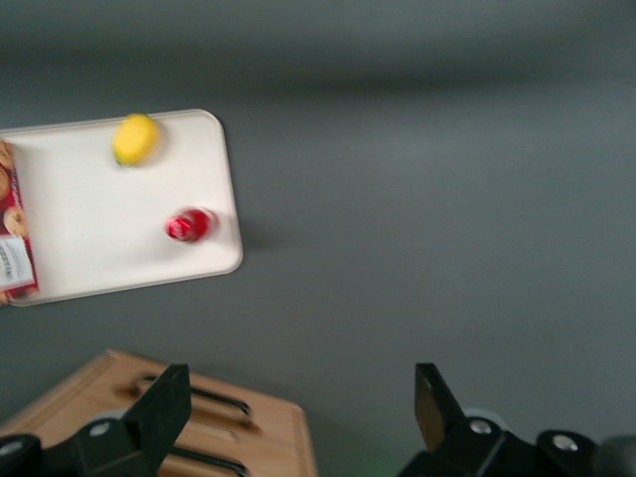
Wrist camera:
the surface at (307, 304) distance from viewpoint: 66.5 centimeters
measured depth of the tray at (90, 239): 61.0 centimeters
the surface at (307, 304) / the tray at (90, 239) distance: 36.8 centimeters
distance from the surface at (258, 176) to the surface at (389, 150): 23.0 centimeters
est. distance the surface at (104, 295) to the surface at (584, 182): 88.5 centimeters
